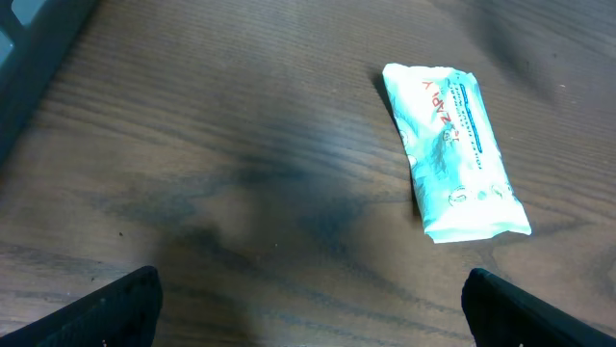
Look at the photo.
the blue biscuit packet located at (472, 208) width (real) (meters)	0.054
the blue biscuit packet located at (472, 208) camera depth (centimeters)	18.1
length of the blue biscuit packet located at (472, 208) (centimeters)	11.3
